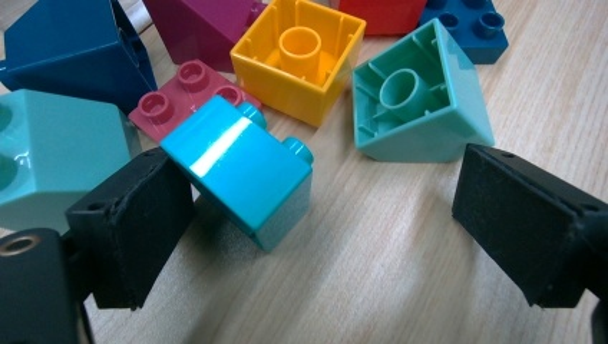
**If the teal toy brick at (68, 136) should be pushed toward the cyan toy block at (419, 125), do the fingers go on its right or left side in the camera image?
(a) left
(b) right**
a

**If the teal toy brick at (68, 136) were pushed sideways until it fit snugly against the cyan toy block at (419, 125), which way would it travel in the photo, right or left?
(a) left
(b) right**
b

